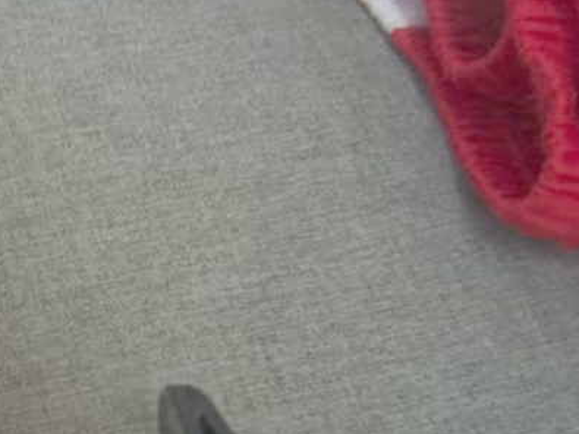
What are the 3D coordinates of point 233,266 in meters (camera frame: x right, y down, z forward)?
(-0.011, 0.010, 0.158)

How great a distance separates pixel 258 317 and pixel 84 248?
0.039 meters

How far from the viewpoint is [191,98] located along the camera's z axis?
0.602 feet

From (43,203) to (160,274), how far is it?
0.031 meters

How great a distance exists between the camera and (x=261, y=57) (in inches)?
7.81

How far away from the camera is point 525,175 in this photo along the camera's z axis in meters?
0.185

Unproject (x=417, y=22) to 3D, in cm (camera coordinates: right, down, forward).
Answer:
(2.9, -4.6, 21.1)

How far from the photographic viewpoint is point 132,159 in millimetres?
168

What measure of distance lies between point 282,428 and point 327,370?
0.054 feet

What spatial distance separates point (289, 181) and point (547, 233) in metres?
0.052

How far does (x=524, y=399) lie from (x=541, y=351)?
0.013 m

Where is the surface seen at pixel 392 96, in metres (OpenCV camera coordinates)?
(0.023, -0.028, 0.202)

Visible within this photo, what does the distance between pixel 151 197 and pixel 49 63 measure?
0.152ft

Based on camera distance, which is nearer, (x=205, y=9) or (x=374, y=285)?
(x=374, y=285)

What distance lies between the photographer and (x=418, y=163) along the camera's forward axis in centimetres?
19.0

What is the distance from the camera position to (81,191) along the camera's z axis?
15.8 centimetres

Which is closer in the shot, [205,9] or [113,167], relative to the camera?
[113,167]

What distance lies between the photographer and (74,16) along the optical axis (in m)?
0.191

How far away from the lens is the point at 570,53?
0.576 feet

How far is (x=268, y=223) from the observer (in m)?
0.168
